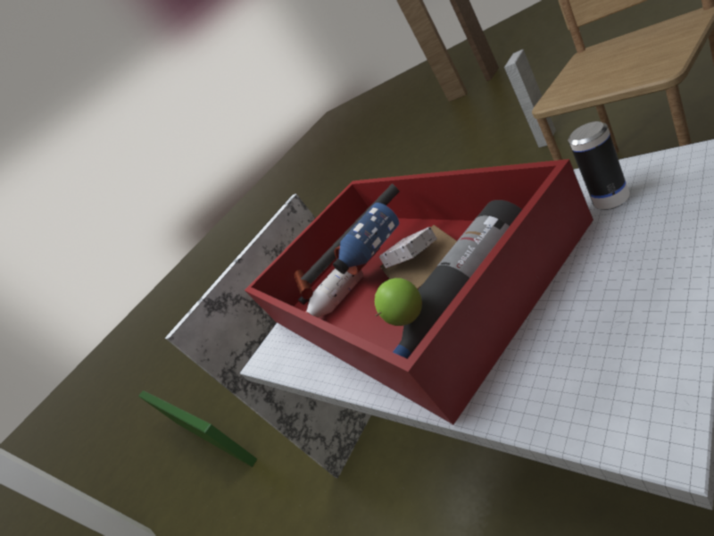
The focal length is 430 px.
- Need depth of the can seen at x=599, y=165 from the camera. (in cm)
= 63.3
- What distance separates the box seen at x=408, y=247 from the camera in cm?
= 76.2
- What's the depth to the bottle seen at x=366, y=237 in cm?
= 81.3
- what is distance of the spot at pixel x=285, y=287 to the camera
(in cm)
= 104.3
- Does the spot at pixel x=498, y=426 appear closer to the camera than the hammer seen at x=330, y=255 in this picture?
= yes
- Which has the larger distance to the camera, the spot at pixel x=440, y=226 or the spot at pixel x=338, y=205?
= spot at pixel x=338, y=205
